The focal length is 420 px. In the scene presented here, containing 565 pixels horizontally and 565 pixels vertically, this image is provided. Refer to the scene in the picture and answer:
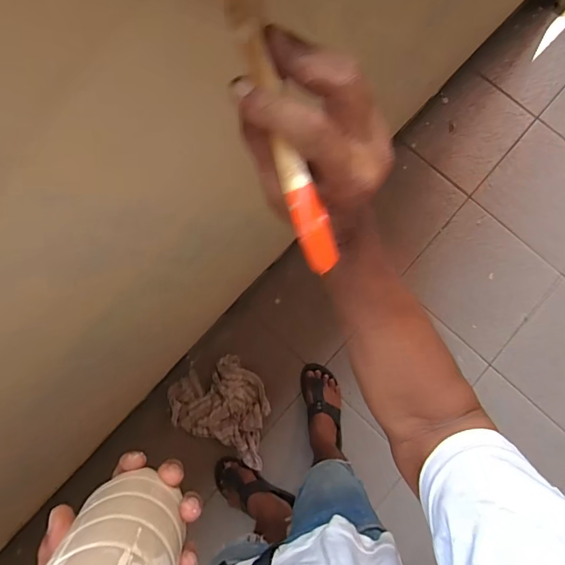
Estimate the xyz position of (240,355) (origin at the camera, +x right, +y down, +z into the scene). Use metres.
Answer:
(-0.127, 0.221, 1.388)

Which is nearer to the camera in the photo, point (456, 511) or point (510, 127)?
point (456, 511)

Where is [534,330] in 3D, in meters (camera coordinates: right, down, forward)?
(0.830, 0.150, 1.326)

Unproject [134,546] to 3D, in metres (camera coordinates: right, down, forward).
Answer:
(-0.089, 0.159, 0.290)

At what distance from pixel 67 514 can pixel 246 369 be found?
3.411ft

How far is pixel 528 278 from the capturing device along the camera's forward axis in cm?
137.8

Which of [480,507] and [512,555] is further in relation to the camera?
[480,507]

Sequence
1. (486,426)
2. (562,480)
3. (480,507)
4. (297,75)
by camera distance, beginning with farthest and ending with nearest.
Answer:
(562,480)
(486,426)
(480,507)
(297,75)

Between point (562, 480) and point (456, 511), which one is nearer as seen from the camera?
point (456, 511)

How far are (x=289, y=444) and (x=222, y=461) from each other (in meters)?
0.208

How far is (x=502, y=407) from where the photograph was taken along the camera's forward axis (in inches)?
52.79

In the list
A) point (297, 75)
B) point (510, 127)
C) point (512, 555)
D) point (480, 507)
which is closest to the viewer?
point (297, 75)

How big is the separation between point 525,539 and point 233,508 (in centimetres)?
122.7

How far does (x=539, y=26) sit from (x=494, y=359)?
118.3cm

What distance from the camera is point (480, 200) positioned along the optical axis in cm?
139.2

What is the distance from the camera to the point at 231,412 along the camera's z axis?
53.13 inches

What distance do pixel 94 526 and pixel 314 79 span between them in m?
0.315

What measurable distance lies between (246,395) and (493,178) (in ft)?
3.609

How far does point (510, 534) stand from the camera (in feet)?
0.867

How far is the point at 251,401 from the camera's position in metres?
1.358

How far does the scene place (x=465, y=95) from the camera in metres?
1.368

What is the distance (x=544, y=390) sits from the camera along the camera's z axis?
1301mm

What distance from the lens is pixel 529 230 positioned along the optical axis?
1.336 metres
